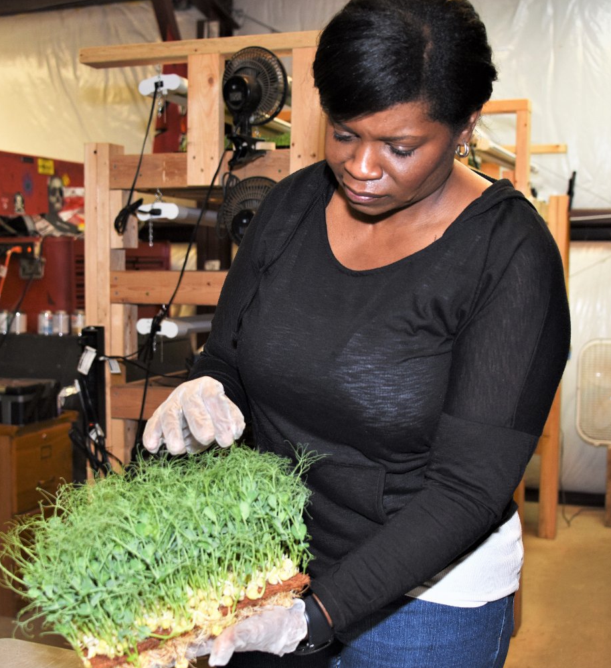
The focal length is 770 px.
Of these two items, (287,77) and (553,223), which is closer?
(287,77)

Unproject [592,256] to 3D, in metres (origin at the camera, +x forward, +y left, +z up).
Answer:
(5.03, -1.88, 0.51)

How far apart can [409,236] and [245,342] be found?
0.30 metres

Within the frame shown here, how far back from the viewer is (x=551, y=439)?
4.50m

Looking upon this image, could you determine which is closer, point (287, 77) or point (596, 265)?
point (287, 77)

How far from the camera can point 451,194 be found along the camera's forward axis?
3.80 feet

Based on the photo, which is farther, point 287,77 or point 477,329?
point 287,77

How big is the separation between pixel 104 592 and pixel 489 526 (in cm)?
51

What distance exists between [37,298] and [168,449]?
299 cm

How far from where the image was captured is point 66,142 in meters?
5.77

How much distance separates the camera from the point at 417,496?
40.9 inches

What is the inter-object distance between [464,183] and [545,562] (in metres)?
3.61

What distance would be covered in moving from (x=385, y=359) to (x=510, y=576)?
1.37 feet

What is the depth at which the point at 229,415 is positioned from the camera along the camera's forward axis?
1202mm

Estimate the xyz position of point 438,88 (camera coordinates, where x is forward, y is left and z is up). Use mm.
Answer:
(996, -173, 319)

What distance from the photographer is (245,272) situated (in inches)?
50.5

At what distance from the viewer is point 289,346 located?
115cm

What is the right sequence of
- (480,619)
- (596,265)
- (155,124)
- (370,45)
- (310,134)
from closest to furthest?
(370,45), (480,619), (310,134), (155,124), (596,265)

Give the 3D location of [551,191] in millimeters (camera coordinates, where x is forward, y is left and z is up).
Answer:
(5084, -1625, 941)

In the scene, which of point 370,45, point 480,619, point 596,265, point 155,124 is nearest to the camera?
point 370,45

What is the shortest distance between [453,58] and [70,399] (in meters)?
3.24

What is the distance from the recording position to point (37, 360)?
385 centimetres

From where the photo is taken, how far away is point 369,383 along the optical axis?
109cm
